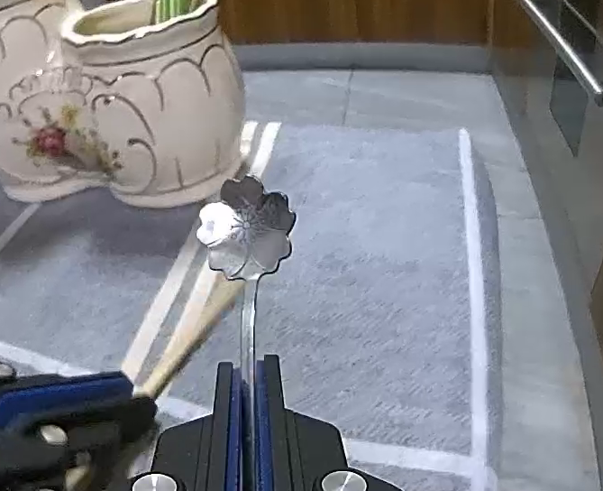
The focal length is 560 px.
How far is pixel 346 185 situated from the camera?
29.0 centimetres

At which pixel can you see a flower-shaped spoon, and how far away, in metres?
(250, 234), 0.147 metres

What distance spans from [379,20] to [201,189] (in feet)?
4.81

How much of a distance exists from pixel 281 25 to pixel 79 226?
59.16 inches

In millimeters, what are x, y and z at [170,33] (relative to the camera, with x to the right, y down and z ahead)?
(-58, -96, 232)

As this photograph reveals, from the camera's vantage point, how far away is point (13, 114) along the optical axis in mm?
257

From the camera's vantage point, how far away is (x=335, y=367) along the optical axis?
7.88 inches

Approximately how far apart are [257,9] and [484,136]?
2.602ft

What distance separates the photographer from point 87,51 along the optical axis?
0.23m

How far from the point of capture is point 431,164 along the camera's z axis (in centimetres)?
30.0

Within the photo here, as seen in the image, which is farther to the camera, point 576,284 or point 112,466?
point 576,284

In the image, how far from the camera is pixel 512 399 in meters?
0.75

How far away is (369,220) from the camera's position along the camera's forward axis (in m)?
0.27

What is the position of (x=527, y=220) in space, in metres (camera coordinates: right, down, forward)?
(0.460, -0.049, 1.058)

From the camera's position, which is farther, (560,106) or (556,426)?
(560,106)

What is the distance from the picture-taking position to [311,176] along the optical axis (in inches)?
11.74

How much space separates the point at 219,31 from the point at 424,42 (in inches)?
58.76

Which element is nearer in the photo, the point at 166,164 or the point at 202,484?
the point at 202,484

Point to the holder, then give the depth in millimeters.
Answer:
[88, 106], 246 millimeters
